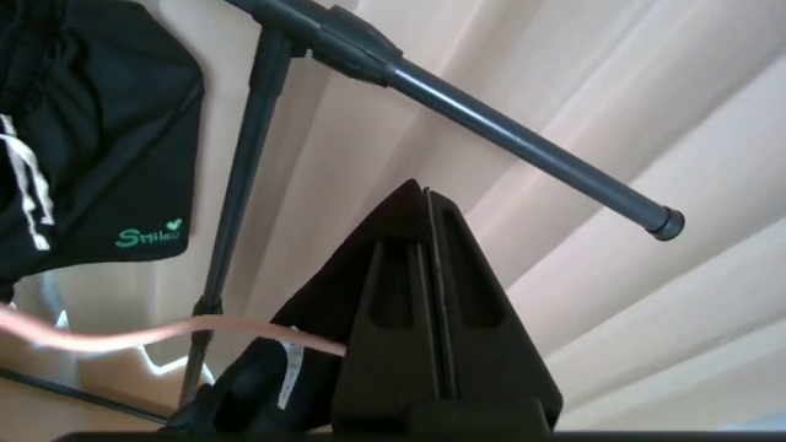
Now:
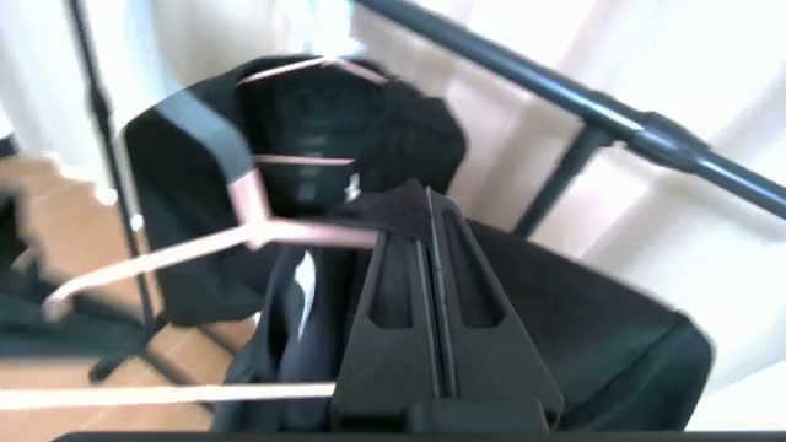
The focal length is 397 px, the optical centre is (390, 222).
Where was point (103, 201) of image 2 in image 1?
out of view
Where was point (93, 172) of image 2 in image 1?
out of view
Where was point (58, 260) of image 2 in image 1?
out of view
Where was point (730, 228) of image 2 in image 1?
[485, 152]
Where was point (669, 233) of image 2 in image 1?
[437, 162]
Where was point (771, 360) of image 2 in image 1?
[528, 268]
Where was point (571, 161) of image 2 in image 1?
[258, 79]
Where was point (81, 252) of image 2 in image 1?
out of view
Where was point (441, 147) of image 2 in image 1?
[154, 75]
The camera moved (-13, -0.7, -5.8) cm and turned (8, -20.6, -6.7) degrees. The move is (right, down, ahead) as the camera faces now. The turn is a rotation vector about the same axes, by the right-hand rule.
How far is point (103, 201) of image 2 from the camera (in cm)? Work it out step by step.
Match in image 1: out of view, so can't triangulate
Estimated depth ≈ 146.0 cm
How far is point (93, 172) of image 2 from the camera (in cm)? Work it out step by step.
Match in image 1: out of view, so can't triangulate
Estimated depth ≈ 140.8 cm
